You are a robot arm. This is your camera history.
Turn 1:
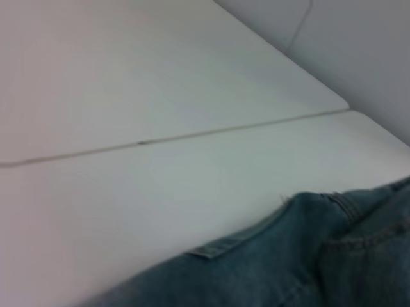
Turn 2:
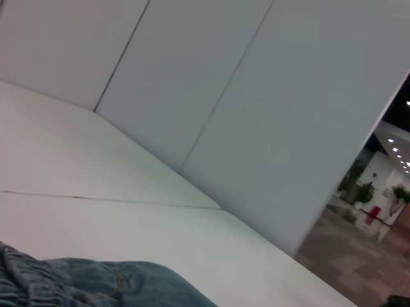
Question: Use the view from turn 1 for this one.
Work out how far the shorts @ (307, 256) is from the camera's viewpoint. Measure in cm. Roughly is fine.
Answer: 34

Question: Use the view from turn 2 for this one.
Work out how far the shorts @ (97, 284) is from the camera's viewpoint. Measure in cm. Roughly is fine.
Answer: 39

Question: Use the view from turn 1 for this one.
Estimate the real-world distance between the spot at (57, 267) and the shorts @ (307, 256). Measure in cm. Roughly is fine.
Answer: 20

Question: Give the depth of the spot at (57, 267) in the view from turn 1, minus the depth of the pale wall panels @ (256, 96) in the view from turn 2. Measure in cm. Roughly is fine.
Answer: -72

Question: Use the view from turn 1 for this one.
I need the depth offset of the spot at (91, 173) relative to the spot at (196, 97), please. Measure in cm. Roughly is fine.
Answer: -17

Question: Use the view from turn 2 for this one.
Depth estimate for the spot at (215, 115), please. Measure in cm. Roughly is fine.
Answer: 103

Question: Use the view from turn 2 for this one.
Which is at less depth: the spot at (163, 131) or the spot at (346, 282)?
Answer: spot at (163, 131)

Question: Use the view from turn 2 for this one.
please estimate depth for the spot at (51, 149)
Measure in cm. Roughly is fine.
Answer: 72

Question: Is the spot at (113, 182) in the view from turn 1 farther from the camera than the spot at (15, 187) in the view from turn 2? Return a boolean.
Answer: False

